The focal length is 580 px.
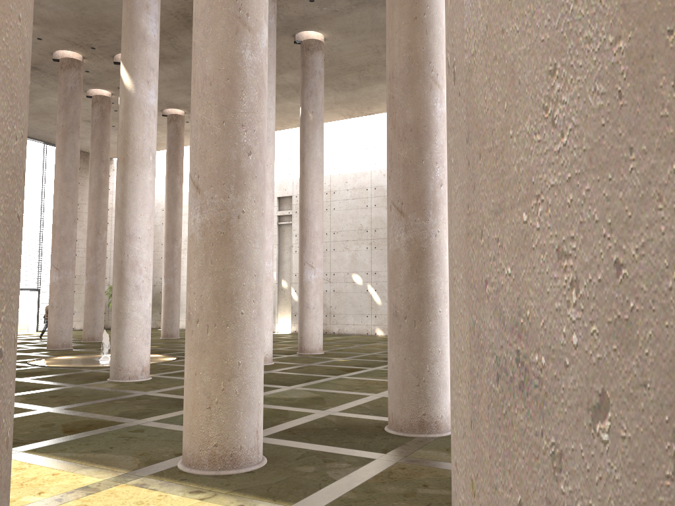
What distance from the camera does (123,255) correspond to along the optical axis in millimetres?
12179

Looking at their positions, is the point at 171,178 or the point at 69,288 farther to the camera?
the point at 171,178

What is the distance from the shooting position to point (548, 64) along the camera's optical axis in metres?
1.13

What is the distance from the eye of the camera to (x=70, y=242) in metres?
20.4

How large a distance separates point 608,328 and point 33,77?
1040 inches

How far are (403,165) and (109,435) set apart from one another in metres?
4.94

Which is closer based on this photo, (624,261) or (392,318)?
(624,261)

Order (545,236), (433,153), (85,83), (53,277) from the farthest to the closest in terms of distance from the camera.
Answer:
1. (85,83)
2. (53,277)
3. (433,153)
4. (545,236)

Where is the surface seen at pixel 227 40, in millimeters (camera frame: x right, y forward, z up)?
(-1114, 5899, 2145)

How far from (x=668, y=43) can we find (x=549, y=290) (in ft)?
1.60

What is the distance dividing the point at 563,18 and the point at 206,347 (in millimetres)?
5026

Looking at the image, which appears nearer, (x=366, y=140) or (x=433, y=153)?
(x=433, y=153)

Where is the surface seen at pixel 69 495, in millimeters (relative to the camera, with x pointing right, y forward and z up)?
(-2256, 4921, -2039)

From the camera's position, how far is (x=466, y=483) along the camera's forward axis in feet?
4.19

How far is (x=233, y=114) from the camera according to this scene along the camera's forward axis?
5.85m

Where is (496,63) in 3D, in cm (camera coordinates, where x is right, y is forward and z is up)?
(33, 123, 40)

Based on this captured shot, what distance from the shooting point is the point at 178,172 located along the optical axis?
88.2 ft

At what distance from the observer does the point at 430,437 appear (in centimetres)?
706

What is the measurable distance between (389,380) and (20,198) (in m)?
6.26

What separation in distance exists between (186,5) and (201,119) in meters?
13.5

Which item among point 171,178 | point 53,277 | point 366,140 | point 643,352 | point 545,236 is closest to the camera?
point 643,352

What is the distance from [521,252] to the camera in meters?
1.15

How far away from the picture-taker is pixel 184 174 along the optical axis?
35.4 metres
